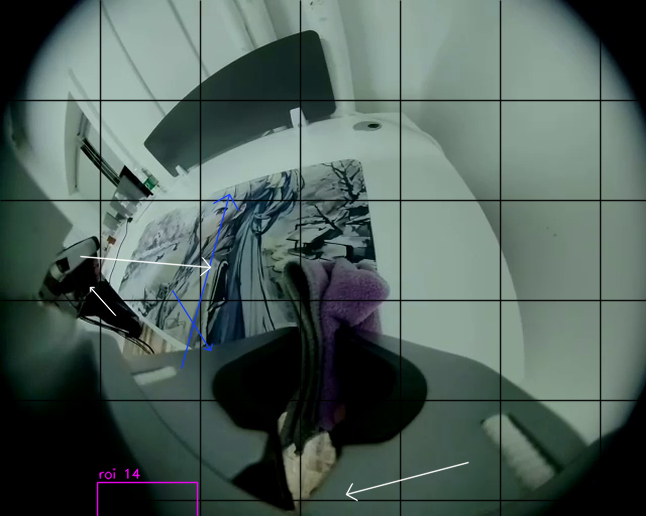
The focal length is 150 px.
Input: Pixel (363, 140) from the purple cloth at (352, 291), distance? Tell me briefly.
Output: I'd say 12.0 inches.
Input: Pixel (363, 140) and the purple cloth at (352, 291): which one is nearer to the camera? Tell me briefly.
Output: The purple cloth at (352, 291).
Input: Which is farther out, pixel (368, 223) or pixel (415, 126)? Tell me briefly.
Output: It's pixel (415, 126).
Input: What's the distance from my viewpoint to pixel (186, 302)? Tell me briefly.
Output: Its depth is about 6.7 inches.
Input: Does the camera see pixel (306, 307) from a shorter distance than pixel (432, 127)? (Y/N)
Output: Y.
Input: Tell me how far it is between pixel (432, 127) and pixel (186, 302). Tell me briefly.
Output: Just about 21.9 inches.
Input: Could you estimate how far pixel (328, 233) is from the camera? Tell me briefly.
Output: 6.6 inches from the camera.
